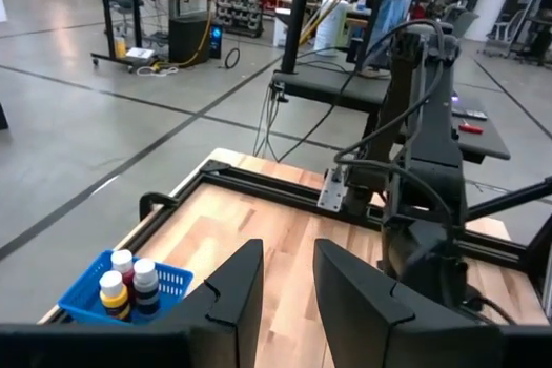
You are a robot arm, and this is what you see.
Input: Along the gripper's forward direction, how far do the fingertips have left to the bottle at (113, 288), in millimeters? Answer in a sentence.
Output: Along where the gripper points, the separation between its tips and the bottle at (113, 288) is 271 mm.
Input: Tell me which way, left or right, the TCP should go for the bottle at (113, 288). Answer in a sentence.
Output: Measured against the claw, the bottle at (113, 288) lies left.
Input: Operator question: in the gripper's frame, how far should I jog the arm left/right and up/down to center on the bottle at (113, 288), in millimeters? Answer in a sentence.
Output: The sideways and vertical offset from the gripper's axis to the bottle at (113, 288) is 200 mm left and 210 mm down.
